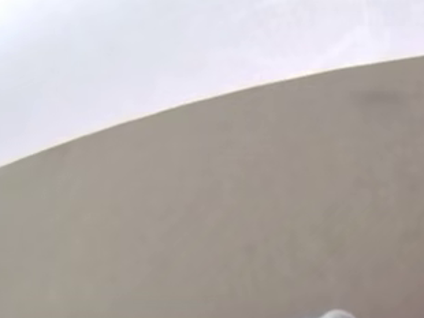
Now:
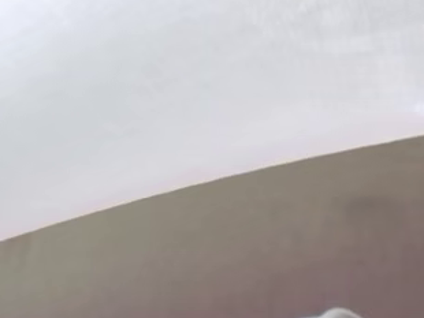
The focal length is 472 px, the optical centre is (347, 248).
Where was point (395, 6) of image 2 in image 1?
out of view
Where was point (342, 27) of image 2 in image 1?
out of view
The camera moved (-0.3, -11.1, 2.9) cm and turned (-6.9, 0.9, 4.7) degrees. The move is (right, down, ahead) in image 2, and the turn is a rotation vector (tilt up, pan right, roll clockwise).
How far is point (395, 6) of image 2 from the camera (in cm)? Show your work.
In image 1: out of view, so can't triangulate
Depth ~ 22.2 cm
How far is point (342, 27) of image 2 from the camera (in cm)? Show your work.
In image 1: out of view, so can't triangulate
Depth ~ 23.4 cm
